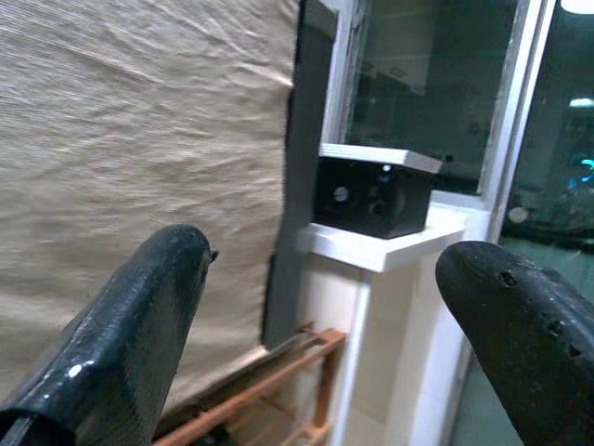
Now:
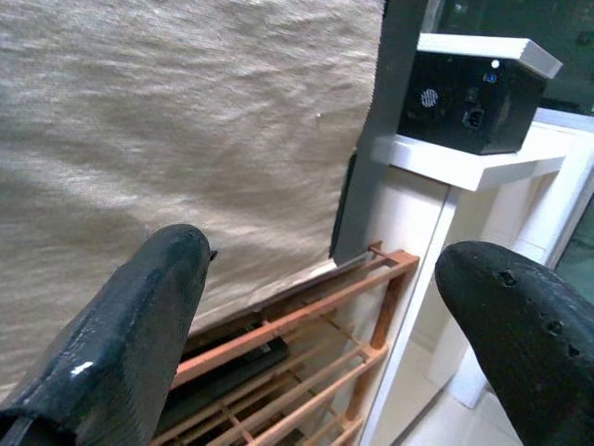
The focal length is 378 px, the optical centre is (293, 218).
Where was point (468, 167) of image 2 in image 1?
[374, 253]
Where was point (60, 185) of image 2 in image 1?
[17, 315]
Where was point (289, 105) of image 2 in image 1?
[210, 227]
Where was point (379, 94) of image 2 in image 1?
[289, 204]
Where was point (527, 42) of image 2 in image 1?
[406, 152]
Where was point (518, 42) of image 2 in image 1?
[400, 152]
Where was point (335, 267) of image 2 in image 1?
[266, 352]
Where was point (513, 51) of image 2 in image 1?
[398, 158]
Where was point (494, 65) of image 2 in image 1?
[385, 169]
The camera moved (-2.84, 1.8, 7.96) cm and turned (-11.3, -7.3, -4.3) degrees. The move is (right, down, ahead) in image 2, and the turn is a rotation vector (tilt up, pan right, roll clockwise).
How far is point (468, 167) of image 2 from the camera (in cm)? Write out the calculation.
Same point in image 1: (374, 253)
Lens distortion: small
Without the rotation = (374, 253) rotated by (11.3, 7.3, 4.3) degrees = (426, 186)
Disparity in x = 426 - 468 = -42 px
Pixels from centre = 426 - 293 = 133 px
Depth = (focal length × move right - pixels from centre × move ahead) / disparity = (378 × (-2.84) - 133 × 7.96) / (-42) = (-1073.52 - 1058.68) / (-42) = -2132.2 / (-42) = 50.8 cm
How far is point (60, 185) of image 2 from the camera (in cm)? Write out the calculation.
Same point in image 1: (17, 315)
Lens distortion: small
Without the rotation = (17, 315) rotated by (11.3, 7.3, 4.3) degrees = (87, 217)
Disparity in y = 217 - 185 = 32 px
Pixels from centre = 217 - 218 = -1 px
Depth = (focal length × move down - pixels from centre × move ahead) / disparity = (378 × 1.8 - (-1) × 7.96) / 32 = (680.4 - (-7.96)) / 32 = 688.36 / 32 = 21.5 cm
